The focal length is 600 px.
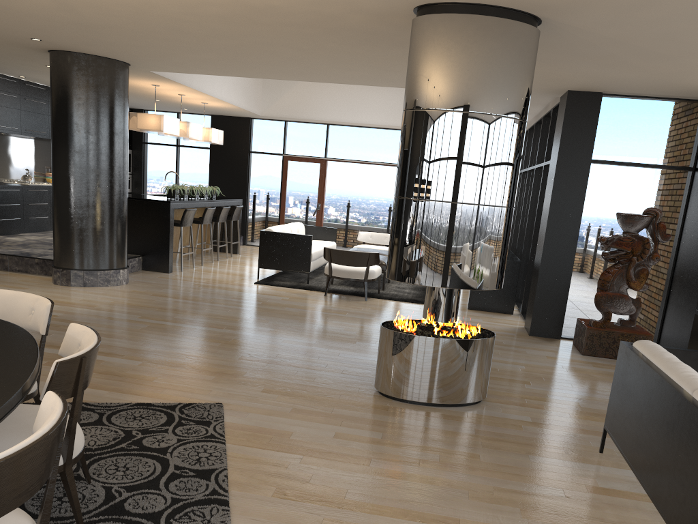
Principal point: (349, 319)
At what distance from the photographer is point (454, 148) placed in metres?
4.03

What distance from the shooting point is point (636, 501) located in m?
3.29

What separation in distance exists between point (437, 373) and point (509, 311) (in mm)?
4221

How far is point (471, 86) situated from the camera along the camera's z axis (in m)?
3.94

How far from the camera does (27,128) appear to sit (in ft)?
33.1

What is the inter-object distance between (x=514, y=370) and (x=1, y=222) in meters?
8.56

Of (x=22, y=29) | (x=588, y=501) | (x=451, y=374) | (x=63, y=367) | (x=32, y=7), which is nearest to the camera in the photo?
(x=63, y=367)

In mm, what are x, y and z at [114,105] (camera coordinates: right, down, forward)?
(-2826, -2584, 7263)

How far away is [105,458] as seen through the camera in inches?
126

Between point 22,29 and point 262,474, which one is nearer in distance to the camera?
point 262,474

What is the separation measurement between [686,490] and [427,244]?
2232 mm

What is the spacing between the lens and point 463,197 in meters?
4.10

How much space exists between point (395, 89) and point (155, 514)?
10.7 m

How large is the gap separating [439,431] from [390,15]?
2933 millimetres

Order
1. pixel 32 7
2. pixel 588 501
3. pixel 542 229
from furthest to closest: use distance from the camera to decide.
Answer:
pixel 542 229 > pixel 32 7 > pixel 588 501

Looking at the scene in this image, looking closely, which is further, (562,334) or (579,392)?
(562,334)

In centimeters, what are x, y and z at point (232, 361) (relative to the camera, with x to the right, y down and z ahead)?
(-99, 36, 508)

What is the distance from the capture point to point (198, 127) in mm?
10104

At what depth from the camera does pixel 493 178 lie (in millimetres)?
4115

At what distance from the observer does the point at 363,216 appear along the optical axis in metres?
14.8

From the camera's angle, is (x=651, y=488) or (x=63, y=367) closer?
(x=63, y=367)

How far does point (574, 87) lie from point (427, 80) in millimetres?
3075

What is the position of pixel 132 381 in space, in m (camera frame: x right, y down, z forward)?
(-1.59, 0.45, 4.42)
